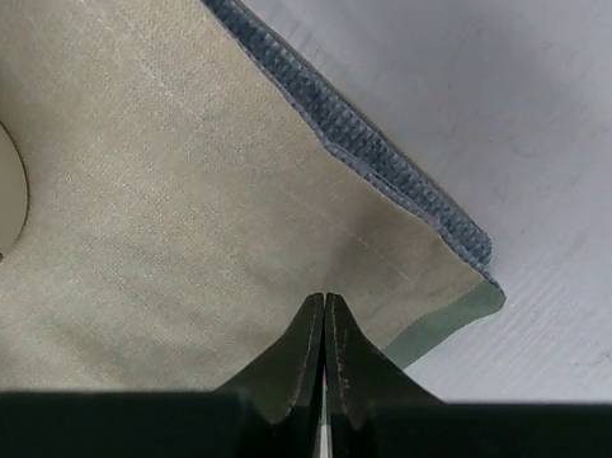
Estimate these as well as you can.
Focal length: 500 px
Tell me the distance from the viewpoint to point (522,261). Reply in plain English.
Point (522,261) sits 15.6 centimeters from the camera.
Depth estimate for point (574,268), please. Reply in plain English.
The distance from the camera to point (574,268) is 15.6 centimeters.
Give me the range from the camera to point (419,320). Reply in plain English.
The camera's distance to point (419,320) comes out to 15.8 centimeters.
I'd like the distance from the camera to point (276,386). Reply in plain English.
The z-distance from the camera to point (276,386) is 8.1 centimeters.
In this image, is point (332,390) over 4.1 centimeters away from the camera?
yes
